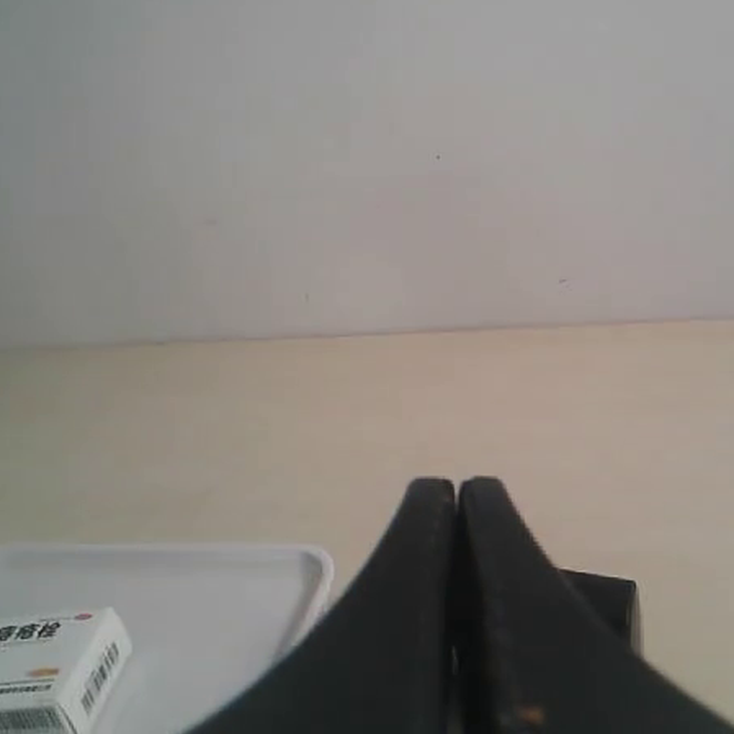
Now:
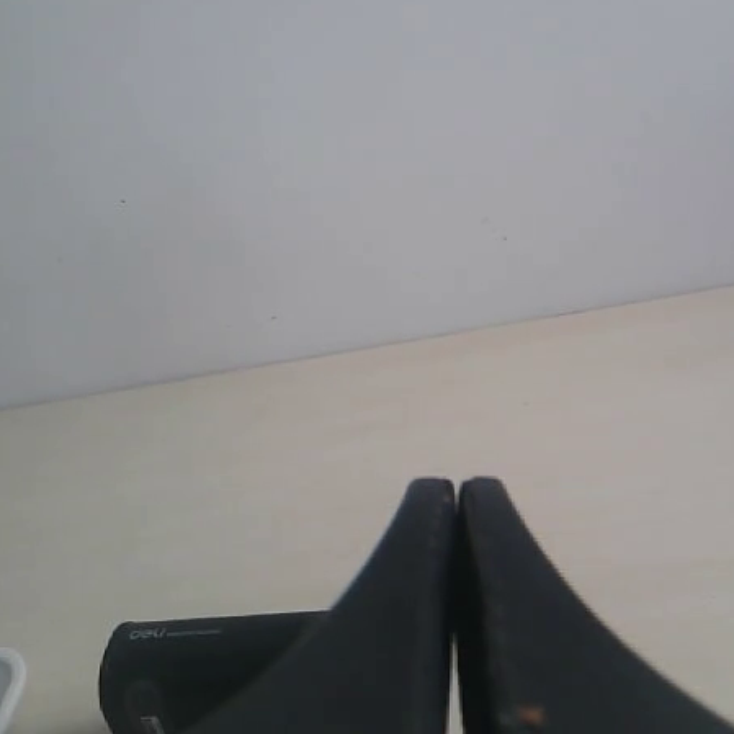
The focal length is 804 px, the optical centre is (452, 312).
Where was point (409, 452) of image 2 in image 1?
[701, 424]
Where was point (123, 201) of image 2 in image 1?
[444, 144]
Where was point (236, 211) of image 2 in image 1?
[547, 160]
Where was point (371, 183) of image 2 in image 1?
[690, 140]
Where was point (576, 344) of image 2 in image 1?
out of view
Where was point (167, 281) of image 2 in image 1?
[473, 224]
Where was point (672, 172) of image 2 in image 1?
out of view
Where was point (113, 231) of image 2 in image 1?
[432, 171]
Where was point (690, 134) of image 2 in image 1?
out of view
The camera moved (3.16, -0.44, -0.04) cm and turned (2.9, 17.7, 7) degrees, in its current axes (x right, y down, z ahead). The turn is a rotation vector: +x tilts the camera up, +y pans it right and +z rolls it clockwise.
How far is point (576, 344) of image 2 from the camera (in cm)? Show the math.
Match in image 1: out of view, so can't triangulate
Depth by eye ≈ 62.0 cm
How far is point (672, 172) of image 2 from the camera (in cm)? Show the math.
Match in image 1: out of view, so can't triangulate
Depth by eye ≈ 61.4 cm
